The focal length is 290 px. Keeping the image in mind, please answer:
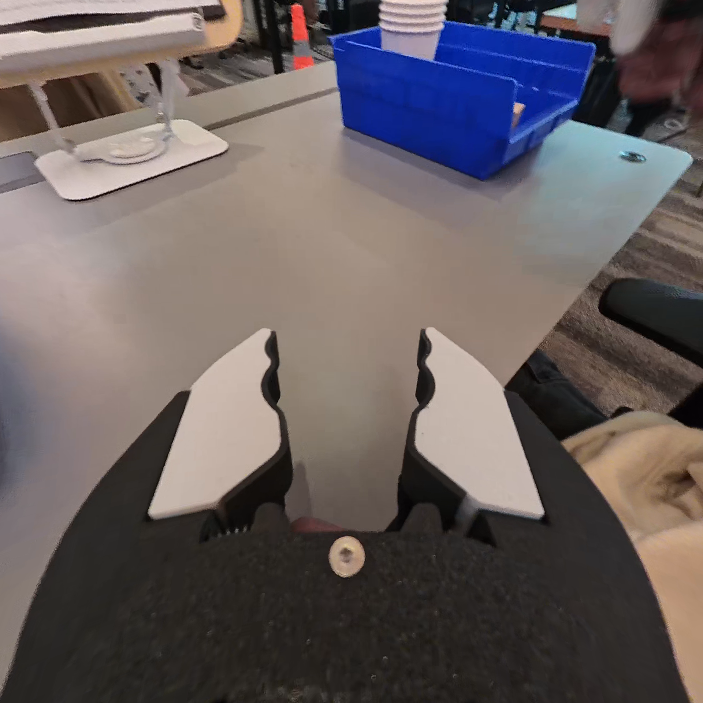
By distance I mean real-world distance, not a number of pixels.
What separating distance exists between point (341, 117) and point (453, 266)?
0.411 metres

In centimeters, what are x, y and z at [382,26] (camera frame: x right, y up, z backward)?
(4.3, 44.6, -40.5)

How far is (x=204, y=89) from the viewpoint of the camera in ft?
9.261

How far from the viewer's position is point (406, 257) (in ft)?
0.978

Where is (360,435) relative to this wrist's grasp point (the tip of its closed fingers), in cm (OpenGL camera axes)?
(0.7, -6.5, -5.2)

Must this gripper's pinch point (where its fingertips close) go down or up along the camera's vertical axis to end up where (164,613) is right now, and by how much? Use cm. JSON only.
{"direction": "down", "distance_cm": 4.8}

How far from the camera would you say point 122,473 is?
2.61 inches

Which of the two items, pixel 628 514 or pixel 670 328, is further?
pixel 670 328

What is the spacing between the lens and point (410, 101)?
1.261 ft

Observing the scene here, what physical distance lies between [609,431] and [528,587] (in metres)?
0.347

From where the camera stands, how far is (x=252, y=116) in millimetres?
526

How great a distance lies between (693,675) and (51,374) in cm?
42.4

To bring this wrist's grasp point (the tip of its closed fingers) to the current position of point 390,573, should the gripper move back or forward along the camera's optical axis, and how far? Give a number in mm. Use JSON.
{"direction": "back", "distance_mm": 96}

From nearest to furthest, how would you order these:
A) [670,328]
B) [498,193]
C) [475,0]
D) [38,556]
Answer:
[38,556] → [670,328] → [498,193] → [475,0]

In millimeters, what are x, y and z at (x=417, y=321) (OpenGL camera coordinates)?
(56, 25, -250)

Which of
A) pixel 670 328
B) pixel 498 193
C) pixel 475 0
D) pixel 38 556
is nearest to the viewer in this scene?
pixel 38 556

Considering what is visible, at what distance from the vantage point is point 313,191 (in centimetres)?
37.3

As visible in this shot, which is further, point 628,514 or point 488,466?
point 628,514

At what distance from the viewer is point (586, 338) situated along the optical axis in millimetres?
1159

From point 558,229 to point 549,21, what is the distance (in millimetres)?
1556

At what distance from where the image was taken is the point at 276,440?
7.4cm

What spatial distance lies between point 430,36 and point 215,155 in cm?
33.7

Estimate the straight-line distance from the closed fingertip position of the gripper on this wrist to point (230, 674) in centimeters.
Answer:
11.8

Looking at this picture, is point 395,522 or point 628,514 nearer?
point 395,522

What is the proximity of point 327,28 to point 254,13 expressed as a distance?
3.128ft

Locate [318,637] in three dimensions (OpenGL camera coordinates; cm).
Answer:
(-0.5, -3.9, -4.1)

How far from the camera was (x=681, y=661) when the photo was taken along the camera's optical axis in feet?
0.486
